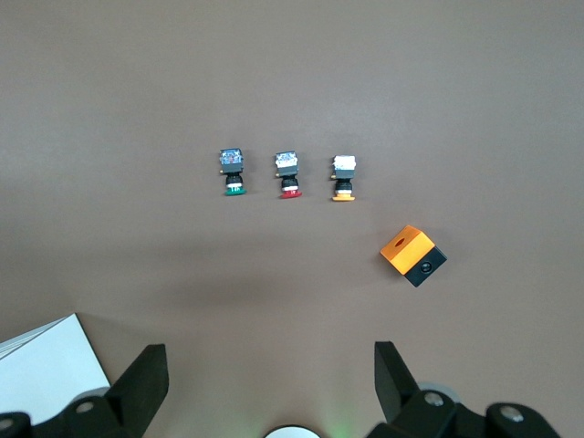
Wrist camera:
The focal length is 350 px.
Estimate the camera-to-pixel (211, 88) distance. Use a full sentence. Pixel (211, 88) sits 0.611 meters from the camera.
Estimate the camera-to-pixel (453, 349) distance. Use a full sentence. Pixel (453, 349) sits 0.678 meters from the camera.
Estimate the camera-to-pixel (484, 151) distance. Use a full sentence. Pixel (484, 151) sits 0.624 meters from the camera.
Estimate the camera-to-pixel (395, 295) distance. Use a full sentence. Pixel (395, 295) sits 0.663 meters from the camera.
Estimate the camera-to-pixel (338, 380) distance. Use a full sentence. Pixel (338, 380) sits 0.688 meters from the camera.
